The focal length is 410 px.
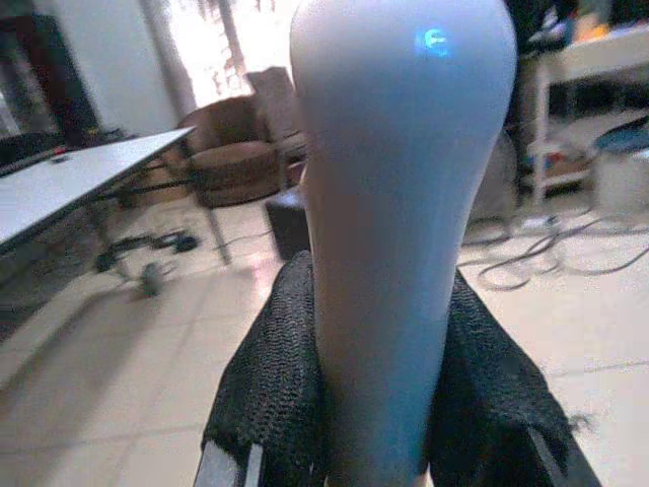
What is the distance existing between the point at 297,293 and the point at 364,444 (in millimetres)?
26

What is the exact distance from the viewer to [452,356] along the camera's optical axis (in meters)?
0.07

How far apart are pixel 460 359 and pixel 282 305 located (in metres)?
0.03

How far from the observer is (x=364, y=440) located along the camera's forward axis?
6.4cm

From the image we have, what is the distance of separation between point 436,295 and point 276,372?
1.03 inches

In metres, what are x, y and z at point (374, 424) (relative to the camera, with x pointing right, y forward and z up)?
(0.007, 0.063, -0.027)

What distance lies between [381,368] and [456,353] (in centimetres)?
1.7

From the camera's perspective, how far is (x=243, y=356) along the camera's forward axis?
6.8 cm

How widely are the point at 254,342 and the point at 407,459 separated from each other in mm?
31

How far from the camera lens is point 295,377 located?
6.1 cm

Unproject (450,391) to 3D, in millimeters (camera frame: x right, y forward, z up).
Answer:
(21, 70, -24)

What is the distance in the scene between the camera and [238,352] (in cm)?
7.1

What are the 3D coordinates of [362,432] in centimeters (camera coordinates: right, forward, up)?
(0.5, 6.4, -2.9)

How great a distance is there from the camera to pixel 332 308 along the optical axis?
2.38 inches

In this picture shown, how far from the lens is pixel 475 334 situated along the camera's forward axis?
2.72 inches

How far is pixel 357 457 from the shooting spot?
65mm

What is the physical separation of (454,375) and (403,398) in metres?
0.01

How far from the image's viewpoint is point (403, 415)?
0.06 m
